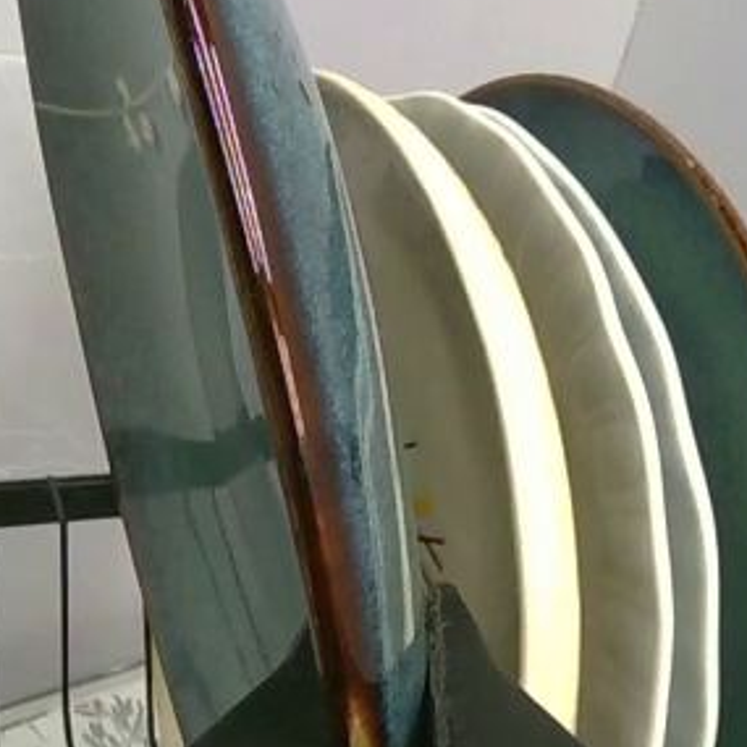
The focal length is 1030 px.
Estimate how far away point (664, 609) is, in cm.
15.4
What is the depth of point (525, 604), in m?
0.143
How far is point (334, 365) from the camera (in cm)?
9.2
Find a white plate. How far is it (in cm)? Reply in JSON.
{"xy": [604, 410], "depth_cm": 16.0}
